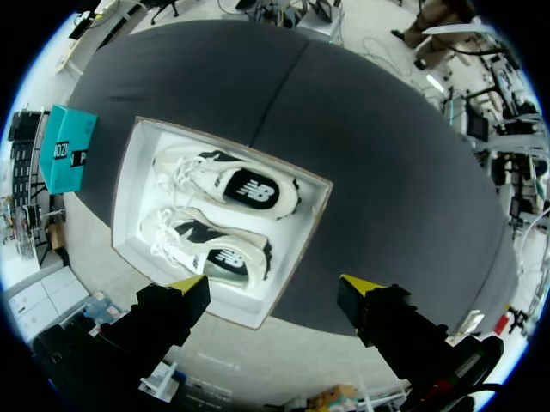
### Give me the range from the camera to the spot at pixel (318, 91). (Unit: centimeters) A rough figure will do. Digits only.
31

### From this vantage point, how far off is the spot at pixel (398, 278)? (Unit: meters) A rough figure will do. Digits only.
0.37

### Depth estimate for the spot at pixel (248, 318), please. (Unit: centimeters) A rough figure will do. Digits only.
31

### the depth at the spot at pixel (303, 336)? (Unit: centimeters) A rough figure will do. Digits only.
42

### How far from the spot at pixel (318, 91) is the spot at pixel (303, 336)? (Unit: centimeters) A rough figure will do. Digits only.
62

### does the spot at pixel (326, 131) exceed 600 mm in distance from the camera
no

